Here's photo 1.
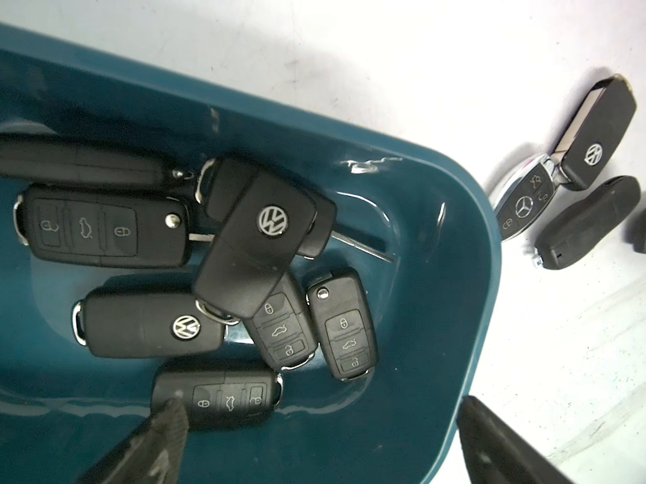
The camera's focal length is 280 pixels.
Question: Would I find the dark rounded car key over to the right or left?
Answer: left

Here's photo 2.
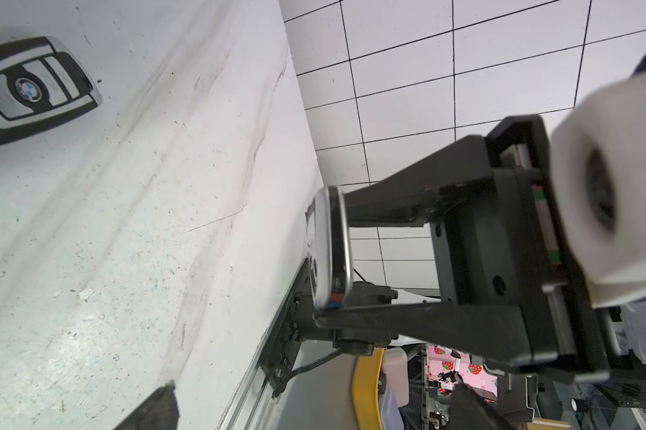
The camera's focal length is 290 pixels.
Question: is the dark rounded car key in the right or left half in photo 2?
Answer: left

